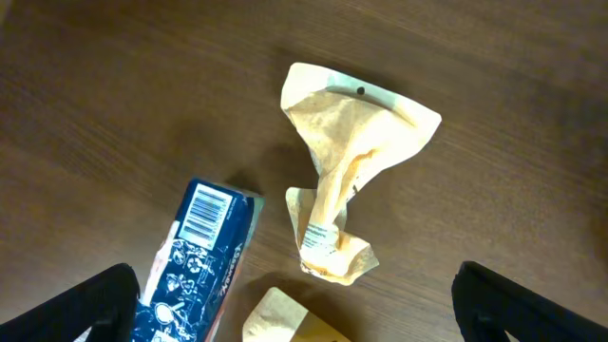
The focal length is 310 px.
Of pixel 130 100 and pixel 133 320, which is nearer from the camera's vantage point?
pixel 133 320

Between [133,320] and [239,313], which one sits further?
[239,313]

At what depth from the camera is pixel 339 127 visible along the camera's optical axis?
274 millimetres

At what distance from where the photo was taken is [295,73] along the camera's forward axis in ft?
0.96

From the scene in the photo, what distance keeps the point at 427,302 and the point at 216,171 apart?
0.25 meters

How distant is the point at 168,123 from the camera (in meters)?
0.33

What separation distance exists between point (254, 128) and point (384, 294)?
8.40 inches

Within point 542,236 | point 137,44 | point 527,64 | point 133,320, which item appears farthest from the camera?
point 137,44

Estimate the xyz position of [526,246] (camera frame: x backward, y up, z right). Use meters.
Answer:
(-0.300, -0.074, 0.218)

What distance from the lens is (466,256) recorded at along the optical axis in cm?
30.2

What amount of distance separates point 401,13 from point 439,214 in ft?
0.72

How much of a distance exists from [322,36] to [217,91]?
0.13 m

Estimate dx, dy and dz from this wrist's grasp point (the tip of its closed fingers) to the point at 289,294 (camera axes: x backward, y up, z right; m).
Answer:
(-0.210, -0.089, -0.014)

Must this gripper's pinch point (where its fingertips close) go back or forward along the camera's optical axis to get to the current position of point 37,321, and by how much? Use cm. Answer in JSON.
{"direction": "back", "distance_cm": 3.4}

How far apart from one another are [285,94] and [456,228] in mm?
215

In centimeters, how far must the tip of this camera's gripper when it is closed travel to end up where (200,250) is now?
17.0

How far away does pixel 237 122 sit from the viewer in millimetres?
329

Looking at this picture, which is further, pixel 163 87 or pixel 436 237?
pixel 163 87

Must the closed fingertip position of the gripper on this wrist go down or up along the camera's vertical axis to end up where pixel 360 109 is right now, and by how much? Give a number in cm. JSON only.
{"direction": "up", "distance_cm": 8.9}

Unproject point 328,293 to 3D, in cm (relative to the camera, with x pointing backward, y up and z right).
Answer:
(-30.4, -12.0, 2.3)

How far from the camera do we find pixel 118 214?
323 millimetres

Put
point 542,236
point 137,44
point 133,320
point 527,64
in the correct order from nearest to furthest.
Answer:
point 133,320
point 542,236
point 527,64
point 137,44

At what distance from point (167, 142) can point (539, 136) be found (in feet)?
1.27

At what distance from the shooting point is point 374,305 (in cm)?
30.1

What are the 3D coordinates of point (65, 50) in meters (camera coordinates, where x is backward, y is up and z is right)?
(-0.348, 0.138, -0.274)

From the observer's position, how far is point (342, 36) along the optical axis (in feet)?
1.10

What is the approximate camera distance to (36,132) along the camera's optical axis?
13.30 inches
